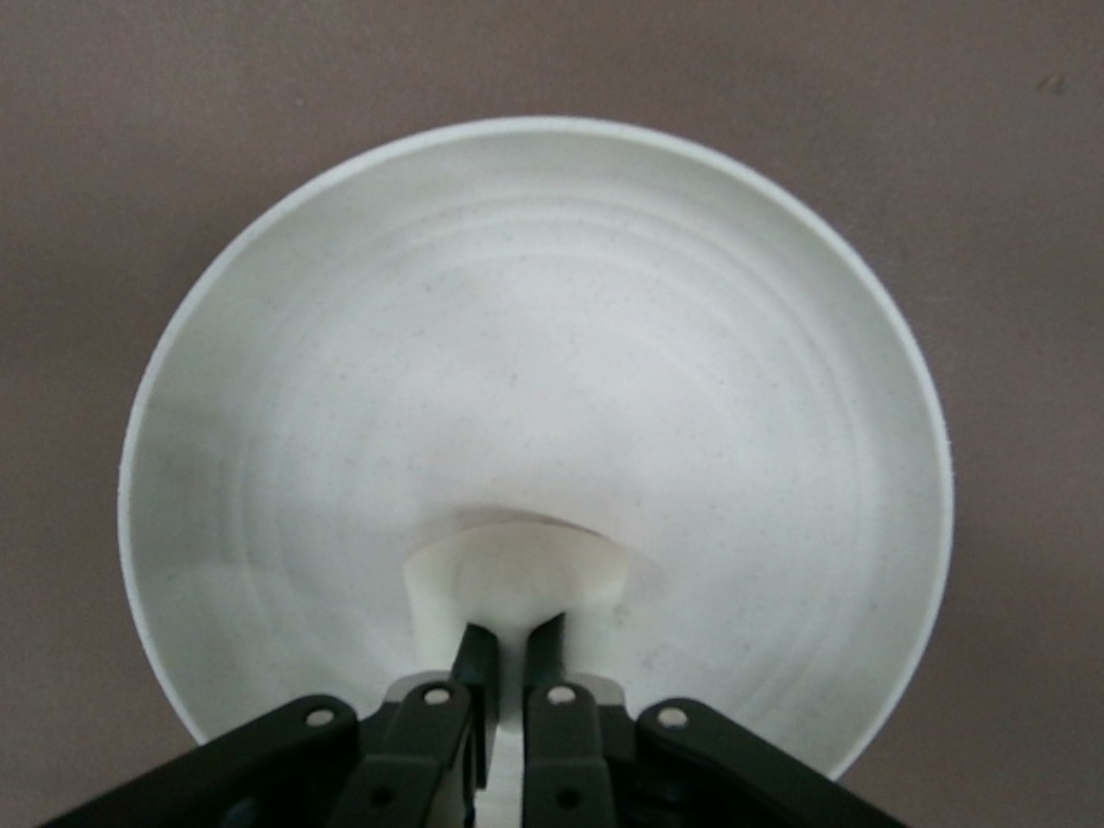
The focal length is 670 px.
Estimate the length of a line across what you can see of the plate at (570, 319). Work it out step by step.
Actual size: about 18.2 cm
Edges: (132, 414), (949, 461)
Size in the image = sqrt((949 - 132)^2 + (461 - 414)^2) = 818 px
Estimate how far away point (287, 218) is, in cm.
14.0
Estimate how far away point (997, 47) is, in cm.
15.8
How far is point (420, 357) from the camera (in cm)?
16.8
